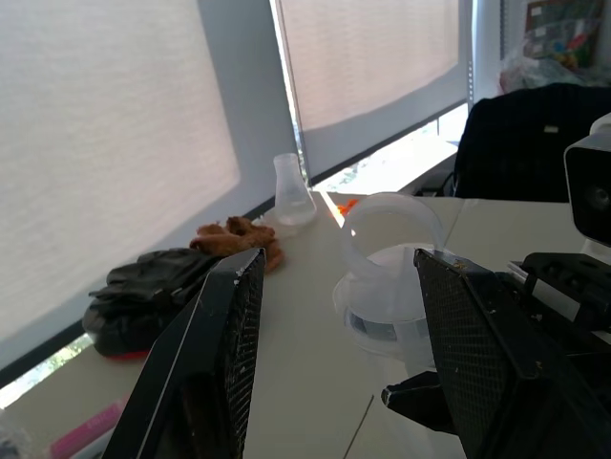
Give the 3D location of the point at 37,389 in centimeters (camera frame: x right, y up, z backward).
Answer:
(-34.4, -20.4, -47.9)

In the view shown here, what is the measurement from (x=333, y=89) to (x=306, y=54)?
15.9 cm

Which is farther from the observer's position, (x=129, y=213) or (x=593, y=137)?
(x=129, y=213)

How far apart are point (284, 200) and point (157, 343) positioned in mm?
706

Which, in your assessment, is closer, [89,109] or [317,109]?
[89,109]

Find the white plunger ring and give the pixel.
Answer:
(391, 240)

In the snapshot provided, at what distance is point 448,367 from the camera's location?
8.8 centimetres

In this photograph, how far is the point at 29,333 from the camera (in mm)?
651

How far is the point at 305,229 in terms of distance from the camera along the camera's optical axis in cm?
74.2

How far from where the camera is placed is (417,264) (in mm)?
128

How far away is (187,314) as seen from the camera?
2.68 inches

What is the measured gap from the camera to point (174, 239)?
2.868 feet

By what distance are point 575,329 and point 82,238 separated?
2.537 ft

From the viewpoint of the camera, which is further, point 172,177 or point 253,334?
point 172,177

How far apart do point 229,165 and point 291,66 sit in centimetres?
35.7

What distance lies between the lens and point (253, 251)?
0.09 m

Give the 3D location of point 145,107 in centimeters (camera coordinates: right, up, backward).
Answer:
(-32.8, 25.4, -77.0)

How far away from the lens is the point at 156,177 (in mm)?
816
